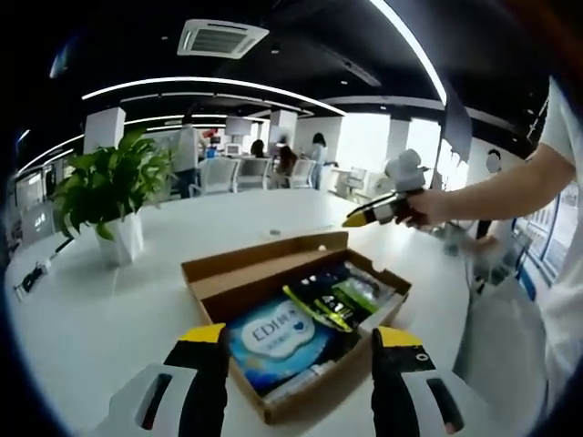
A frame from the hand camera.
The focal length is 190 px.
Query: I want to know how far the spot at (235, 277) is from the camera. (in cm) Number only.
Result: 31.1
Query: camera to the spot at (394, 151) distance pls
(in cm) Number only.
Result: 399.7
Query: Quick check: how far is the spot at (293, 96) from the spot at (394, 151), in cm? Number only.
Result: 280.3
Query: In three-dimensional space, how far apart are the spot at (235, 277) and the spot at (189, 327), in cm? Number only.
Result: 12.0
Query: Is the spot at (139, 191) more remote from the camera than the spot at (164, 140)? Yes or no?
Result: No.
